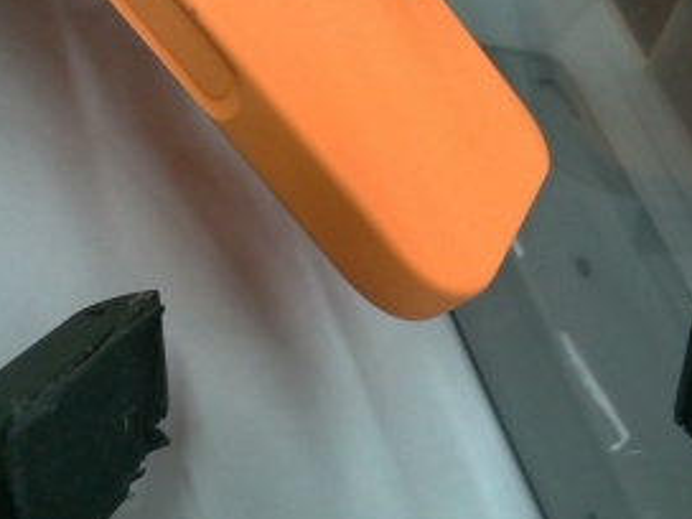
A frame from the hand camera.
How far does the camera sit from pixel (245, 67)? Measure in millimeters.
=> 69 millimeters.
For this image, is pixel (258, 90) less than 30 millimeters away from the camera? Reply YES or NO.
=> NO.
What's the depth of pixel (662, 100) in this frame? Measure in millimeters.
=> 345 millimeters.
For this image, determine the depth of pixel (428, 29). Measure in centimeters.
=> 10.8 centimeters.
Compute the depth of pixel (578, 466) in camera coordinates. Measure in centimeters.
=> 16.9 centimeters.
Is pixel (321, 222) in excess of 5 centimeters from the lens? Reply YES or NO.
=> YES.
